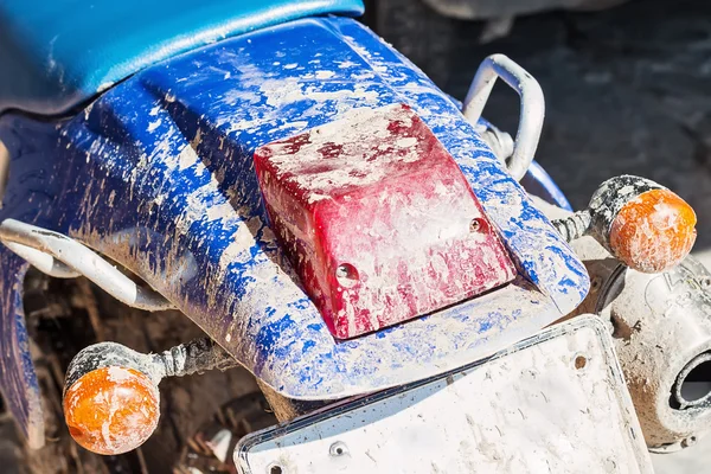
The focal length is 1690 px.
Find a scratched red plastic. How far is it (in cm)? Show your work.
Position in the image: (378, 221)
Endpoints: (274, 142), (478, 294)
Size in pixels = √((478 - 274)² + (294 - 142)²) = 254 px
Actual size ≈ 15.9 cm
Depth = focal length × actual size / size in pixels = 1690 × 15.9 / 254 = 105.8 cm
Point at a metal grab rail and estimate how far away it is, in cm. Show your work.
Position in the image: (526, 102)
Endpoints: (489, 56), (530, 165)
Size in pixels = √((530 - 489)² + (165 - 56)²) = 116 px
Actual size ≈ 8.5 cm
Depth = focal length × actual size / size in pixels = 1690 × 8.5 / 116 = 123.8 cm
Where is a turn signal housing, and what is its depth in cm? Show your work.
Position in the image: (642, 223)
Endpoints: (594, 194), (690, 250)
Size in pixels = √((690 - 594)² + (250 - 194)²) = 111 px
Actual size ≈ 7.3 cm
Depth = focal length × actual size / size in pixels = 1690 × 7.3 / 111 = 111.1 cm
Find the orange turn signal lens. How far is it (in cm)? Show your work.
Position in the image: (111, 409)
Endpoints: (65, 418), (159, 401)
Size in pixels = √((159 - 65)² + (418 - 401)²) = 96 px
Actual size ≈ 5.9 cm
Depth = focal length × actual size / size in pixels = 1690 × 5.9 / 96 = 103.9 cm
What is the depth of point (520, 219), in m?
1.112
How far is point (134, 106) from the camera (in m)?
1.268
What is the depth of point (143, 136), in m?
1.235
